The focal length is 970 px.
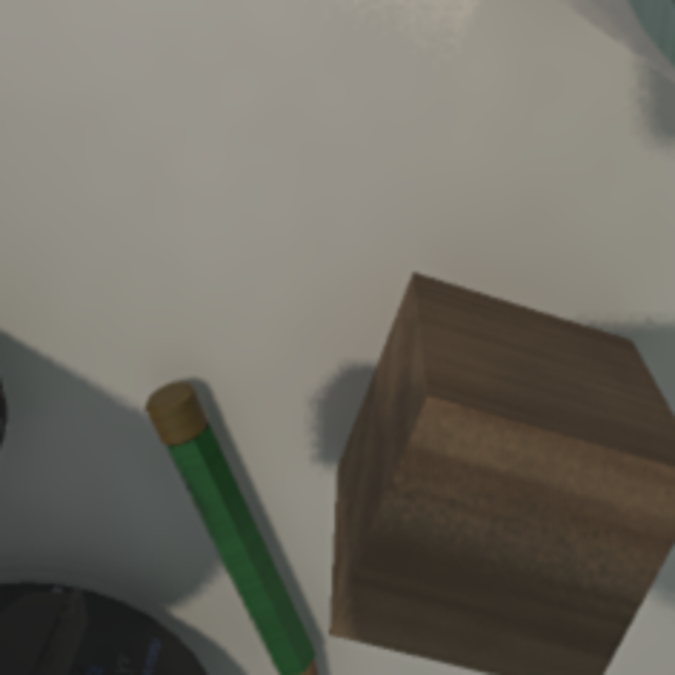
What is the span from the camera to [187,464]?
0.213 metres

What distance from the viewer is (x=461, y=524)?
6.63 inches

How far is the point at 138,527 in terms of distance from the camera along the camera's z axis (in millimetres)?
233

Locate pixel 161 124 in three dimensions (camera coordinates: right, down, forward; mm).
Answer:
(-34, -42, 190)

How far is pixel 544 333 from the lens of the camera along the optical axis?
19.6 cm

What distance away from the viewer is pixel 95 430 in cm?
22.1

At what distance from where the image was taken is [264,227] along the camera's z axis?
0.199 m

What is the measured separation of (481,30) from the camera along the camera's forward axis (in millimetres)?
179

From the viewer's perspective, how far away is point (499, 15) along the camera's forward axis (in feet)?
0.583
